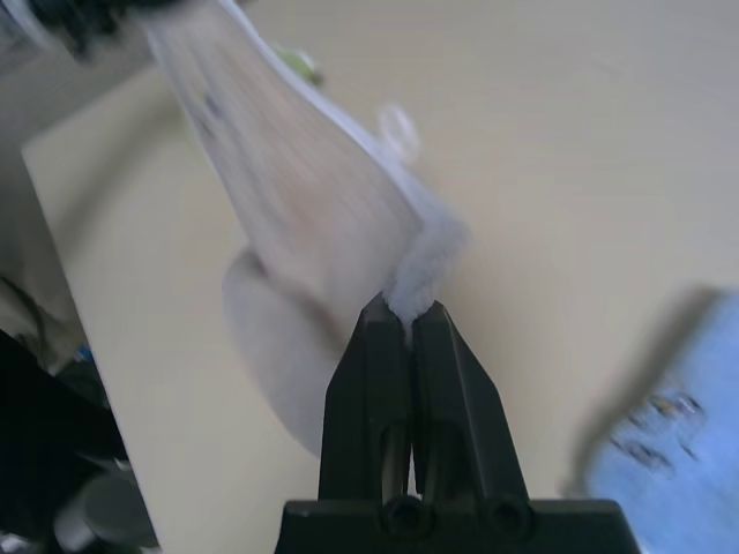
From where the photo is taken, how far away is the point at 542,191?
38.7 cm

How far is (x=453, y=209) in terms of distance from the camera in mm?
408

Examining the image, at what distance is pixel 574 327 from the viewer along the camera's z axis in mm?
329

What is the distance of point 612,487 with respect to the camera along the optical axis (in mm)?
247

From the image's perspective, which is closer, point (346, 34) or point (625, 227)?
point (625, 227)

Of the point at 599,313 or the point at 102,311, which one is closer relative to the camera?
the point at 599,313

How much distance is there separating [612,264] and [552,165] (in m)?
0.106

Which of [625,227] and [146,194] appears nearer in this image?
[625,227]

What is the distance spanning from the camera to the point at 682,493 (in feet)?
0.773

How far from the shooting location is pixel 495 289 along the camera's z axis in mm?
362

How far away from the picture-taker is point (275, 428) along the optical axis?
0.369 m

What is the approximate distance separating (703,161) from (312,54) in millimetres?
441

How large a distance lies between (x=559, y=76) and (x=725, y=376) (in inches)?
12.15

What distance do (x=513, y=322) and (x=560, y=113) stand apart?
0.209m

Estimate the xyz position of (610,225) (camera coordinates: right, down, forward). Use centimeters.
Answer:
(19.3, -4.0, 35.4)

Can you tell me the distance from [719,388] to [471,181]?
0.244 meters

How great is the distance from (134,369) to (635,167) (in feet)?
1.574

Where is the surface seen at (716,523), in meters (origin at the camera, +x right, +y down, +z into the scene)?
(0.178, 0.124, 0.227)

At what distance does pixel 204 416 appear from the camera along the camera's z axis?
39.4cm

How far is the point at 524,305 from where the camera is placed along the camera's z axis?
1.143ft

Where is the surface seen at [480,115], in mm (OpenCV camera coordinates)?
(116, -158, 445)
